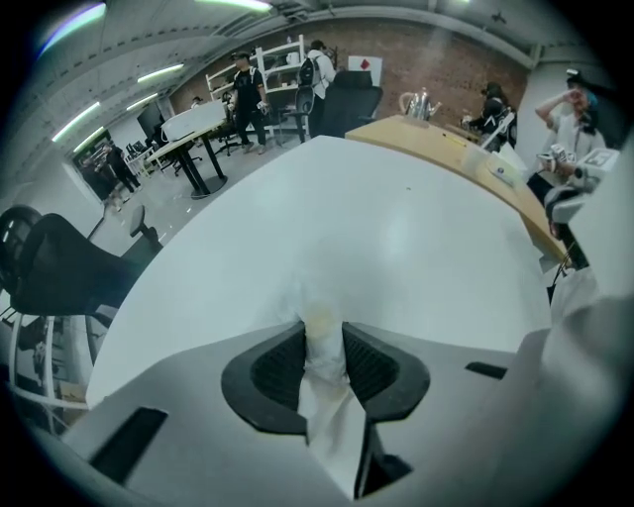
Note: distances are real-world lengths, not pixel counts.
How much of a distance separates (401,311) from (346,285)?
0.054m

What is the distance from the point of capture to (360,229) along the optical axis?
0.166 metres

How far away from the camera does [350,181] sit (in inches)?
8.73

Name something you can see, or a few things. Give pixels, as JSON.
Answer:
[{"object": "tissue", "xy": [332, 417]}]

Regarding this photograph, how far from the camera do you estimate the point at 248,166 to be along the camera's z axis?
77.24 inches

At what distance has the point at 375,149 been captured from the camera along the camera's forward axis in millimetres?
312

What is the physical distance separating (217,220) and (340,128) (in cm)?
141.3

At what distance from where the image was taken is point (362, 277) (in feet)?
0.440

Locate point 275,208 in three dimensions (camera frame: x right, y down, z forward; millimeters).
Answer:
(-58, -58, 187)

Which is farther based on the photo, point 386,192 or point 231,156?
point 231,156

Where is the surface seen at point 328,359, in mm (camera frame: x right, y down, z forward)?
(6, 79, 96)

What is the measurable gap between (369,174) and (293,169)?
13.5 centimetres

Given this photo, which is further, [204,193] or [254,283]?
[204,193]

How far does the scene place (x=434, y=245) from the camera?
15.4 cm

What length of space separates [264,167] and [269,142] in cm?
330.9

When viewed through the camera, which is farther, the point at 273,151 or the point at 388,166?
the point at 273,151

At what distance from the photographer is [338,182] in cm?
21.9

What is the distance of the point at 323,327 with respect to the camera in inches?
4.05
